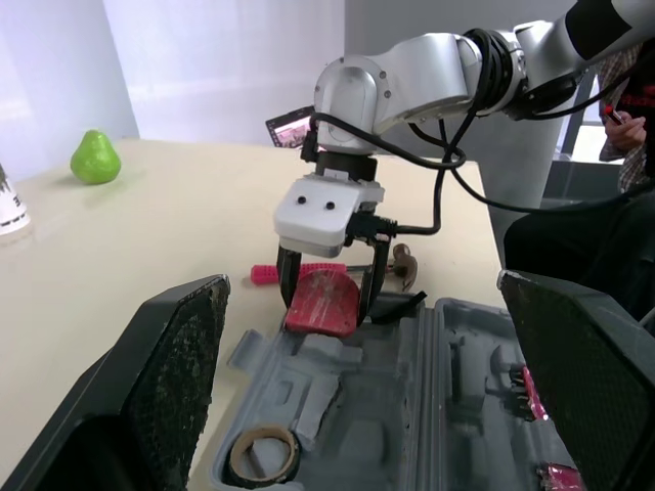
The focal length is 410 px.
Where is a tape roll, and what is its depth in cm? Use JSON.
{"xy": [276, 432], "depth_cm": 25.1}
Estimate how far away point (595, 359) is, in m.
0.067
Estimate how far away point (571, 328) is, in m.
0.074
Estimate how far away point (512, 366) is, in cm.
28.7
